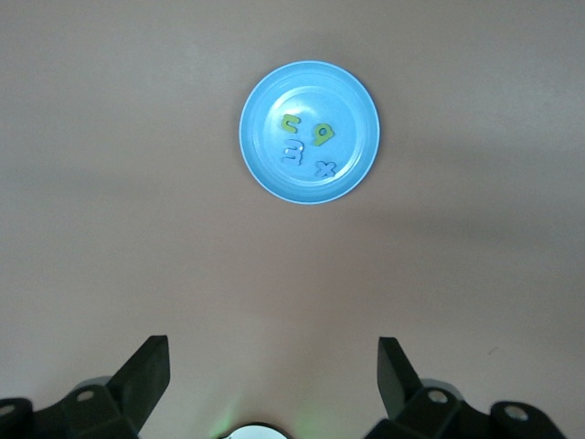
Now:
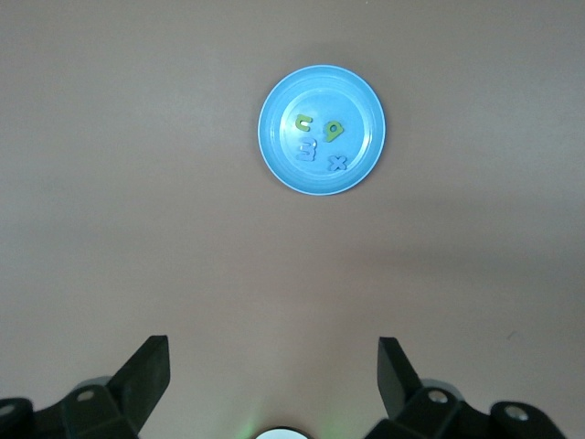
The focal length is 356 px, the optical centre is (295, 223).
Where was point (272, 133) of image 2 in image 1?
[255, 132]
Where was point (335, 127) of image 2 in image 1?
[324, 130]
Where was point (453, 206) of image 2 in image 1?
[446, 221]
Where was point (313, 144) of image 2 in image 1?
[299, 147]
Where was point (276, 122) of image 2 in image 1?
[260, 119]
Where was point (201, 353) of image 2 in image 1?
[178, 351]
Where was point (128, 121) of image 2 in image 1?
[96, 109]
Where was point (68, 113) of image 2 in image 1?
[27, 96]
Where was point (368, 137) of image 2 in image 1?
[360, 144]
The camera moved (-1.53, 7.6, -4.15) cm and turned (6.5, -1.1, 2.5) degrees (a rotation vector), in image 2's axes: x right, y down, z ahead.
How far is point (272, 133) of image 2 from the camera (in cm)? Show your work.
Match in image 1: (255, 132)
Lens distortion: small
With the camera's turn undone = (255, 132) rotated by (-6.5, 1.1, -2.5) degrees = (260, 176)
Disparity in y = 176 - 133 = 43 px
Pixels from centre = 176 - 223 = -47 px
Depth = (focal length * move down - pixels from centre * move ahead) / disparity = (356 * 7.6 - (-47) * (-4.15)) / 43 = (2705.6 - 195.05) / 43 = 2510.55 / 43 = 58.4 cm
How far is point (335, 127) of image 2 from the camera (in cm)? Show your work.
Match in image 1: (324, 130)
Lens distortion: small
With the camera's turn undone = (324, 130) rotated by (-6.5, 1.1, -2.5) degrees = (327, 171)
Disparity in y = 171 - 127 = 44 px
Pixels from centre = 171 - 223 = -52 px
Depth = (focal length * move down - pixels from centre * move ahead) / disparity = (356 * 7.6 - (-52) * (-4.15)) / 44 = (2705.6 - 215.8) / 44 = 2489.8 / 44 = 56.6 cm
